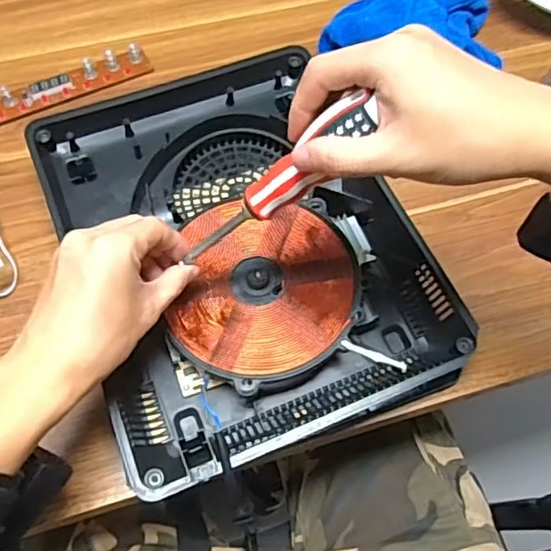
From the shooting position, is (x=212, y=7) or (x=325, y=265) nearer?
(x=325, y=265)

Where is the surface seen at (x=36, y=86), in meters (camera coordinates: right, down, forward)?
(-0.242, -0.191, 0.598)

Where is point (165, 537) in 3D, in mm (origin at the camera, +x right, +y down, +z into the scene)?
(-109, 260, 584)

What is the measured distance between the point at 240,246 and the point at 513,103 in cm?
24.6

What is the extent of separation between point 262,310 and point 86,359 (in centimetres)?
14.9

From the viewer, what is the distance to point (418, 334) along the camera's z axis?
48.4 cm

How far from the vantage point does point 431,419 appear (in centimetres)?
65.9

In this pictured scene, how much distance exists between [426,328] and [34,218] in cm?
36.7

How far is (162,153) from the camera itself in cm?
52.3

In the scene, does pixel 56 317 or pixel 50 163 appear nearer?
pixel 56 317

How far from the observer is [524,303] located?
522 millimetres

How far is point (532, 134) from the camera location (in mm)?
280

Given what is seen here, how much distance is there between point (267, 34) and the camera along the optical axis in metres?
0.659

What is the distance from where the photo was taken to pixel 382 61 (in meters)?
0.290

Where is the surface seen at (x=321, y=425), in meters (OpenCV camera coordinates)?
(0.032, 0.105, 0.413)

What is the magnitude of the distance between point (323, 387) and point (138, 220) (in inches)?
7.65

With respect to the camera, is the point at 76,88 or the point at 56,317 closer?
the point at 56,317

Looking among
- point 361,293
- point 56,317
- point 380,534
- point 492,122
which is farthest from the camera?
point 380,534

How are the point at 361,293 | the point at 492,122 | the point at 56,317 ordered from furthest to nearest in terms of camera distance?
the point at 361,293
the point at 56,317
the point at 492,122

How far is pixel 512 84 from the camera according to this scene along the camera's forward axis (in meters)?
0.291

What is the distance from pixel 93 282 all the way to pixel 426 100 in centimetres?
21.1

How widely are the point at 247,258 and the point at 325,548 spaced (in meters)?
0.333

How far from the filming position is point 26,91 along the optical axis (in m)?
0.595
